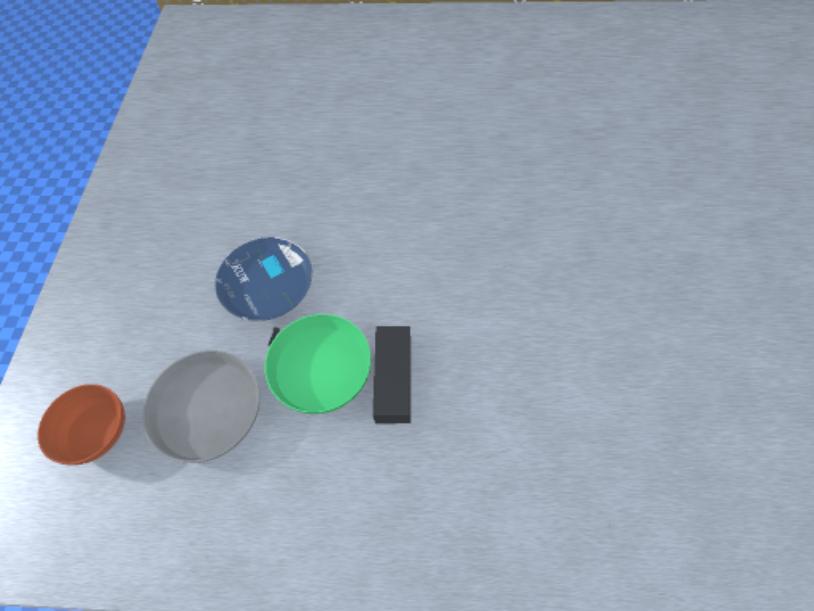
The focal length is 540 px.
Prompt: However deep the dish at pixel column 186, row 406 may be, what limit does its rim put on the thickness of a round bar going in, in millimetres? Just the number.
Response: 133

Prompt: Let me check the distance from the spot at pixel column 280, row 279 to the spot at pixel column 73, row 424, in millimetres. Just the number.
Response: 302

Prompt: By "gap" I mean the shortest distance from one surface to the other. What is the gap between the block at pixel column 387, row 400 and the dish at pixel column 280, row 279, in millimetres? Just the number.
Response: 110

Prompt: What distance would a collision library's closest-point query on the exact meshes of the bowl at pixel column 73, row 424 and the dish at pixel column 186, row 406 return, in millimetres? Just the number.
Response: 20

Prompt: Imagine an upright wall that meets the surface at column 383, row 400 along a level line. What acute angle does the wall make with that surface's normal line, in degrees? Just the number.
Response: 0

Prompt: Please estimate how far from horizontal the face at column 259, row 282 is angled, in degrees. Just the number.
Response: 0

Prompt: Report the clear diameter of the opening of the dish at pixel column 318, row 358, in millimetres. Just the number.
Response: 126

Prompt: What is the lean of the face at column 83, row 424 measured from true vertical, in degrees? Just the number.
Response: 89

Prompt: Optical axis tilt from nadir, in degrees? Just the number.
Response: 29

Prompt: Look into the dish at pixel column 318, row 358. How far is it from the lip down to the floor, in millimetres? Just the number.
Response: 21

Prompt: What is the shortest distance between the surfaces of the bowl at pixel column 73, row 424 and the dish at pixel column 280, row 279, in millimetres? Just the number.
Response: 161

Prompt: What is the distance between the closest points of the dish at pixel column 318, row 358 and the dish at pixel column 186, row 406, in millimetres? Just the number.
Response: 11

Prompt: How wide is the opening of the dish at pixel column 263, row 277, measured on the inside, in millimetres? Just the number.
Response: 128

